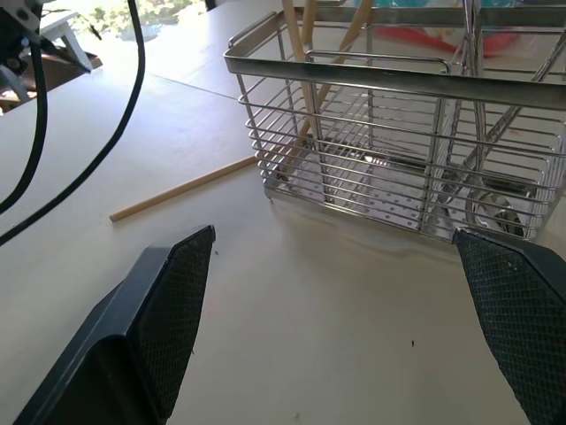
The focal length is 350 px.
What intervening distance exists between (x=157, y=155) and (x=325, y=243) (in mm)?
252

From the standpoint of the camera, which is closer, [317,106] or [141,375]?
[141,375]

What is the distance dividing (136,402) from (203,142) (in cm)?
39.2

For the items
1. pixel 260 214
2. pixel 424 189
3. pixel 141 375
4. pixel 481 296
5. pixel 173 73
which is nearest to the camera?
pixel 141 375

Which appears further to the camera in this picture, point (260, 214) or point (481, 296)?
point (260, 214)

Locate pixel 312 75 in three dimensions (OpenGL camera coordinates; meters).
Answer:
(0.019, 0.077, -0.198)

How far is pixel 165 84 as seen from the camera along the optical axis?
1.882 feet

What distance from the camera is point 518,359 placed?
2.84 inches

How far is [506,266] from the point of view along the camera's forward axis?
0.076 m

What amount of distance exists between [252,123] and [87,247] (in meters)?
0.208

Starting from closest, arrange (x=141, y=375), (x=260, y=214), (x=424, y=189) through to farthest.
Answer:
(x=141, y=375) → (x=424, y=189) → (x=260, y=214)

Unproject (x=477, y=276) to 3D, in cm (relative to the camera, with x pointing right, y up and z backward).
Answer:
(5.1, -1.7, -8.9)

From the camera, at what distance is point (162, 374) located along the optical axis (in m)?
0.066

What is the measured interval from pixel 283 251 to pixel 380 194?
0.103 metres

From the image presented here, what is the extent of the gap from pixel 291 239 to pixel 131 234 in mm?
162

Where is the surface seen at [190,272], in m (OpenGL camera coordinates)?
(-0.021, -0.014, -0.082)

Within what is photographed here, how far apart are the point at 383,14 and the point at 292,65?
0.088 metres

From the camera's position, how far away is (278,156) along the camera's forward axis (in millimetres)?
330

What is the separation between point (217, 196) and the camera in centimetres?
35.7

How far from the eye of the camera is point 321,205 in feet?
0.988

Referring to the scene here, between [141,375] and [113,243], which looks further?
[113,243]

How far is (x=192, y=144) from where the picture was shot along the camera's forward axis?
431 mm

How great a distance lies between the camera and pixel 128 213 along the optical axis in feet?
1.179
